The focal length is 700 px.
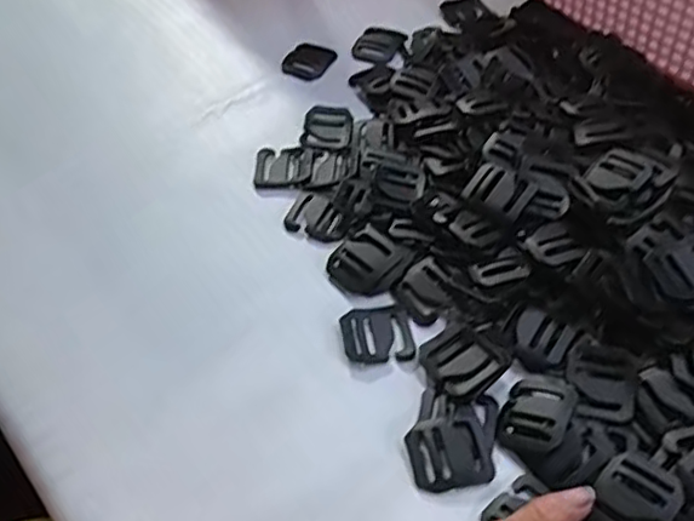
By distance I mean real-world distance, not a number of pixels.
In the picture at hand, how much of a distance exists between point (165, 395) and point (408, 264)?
137 millimetres

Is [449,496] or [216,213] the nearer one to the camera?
[449,496]

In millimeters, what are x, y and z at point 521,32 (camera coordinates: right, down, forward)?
(118, -155, 473)

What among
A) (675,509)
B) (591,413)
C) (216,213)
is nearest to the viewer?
(675,509)

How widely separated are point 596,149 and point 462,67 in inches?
4.50

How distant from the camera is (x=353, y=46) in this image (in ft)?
1.61

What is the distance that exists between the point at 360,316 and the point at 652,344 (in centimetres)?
13.7

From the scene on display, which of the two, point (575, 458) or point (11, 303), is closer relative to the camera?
point (575, 458)

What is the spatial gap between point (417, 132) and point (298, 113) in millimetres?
79

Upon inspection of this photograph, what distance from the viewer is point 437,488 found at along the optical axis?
11.60 inches

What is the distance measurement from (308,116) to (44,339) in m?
0.20

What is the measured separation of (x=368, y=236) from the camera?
14.69 inches

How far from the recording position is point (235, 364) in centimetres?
34.0

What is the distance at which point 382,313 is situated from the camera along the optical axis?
0.35m

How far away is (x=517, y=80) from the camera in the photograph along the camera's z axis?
1.427 ft

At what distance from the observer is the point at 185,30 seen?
0.51 m

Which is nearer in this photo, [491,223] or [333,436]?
[333,436]

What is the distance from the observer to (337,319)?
347 millimetres

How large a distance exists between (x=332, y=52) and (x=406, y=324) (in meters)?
0.23

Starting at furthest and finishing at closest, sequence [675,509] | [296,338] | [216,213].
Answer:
[216,213], [296,338], [675,509]

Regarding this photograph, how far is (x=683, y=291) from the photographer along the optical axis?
0.32 metres

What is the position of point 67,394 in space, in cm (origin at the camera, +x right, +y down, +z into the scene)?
(-13.2, 6.3, 32.9)

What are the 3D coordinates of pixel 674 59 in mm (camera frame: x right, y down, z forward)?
(208, -128, 444)
